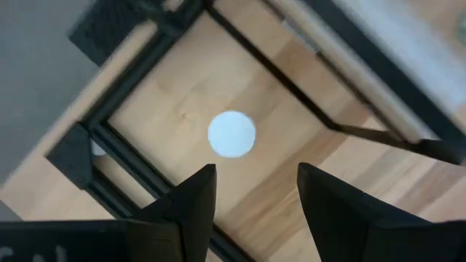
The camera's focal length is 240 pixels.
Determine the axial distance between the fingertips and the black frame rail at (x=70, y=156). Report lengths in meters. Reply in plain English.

Ignoring sideways offset, the black frame rail at (x=70, y=156) is ahead of the fingertips along the gripper's pointing direction by 0.149 m.

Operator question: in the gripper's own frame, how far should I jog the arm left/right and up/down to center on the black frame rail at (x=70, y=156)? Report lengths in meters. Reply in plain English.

The sideways and vertical offset from the gripper's axis to the black frame rail at (x=70, y=156) is 0.203 m left and 0.062 m down.

